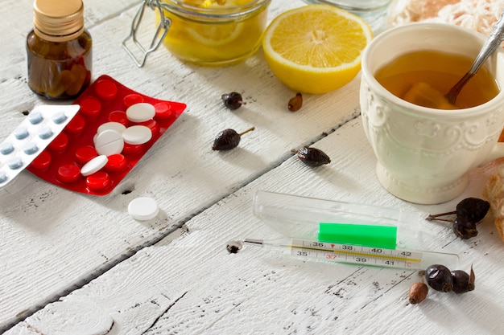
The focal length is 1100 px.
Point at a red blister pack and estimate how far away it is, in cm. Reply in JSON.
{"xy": [86, 132], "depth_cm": 63.2}
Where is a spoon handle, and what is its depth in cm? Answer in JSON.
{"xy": [480, 58], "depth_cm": 58.0}
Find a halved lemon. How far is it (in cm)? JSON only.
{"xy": [316, 47], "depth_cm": 66.4}
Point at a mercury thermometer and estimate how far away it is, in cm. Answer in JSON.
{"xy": [357, 254], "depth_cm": 57.5}
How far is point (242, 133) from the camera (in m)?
0.641
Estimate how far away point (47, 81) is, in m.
0.644
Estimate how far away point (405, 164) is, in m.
0.579
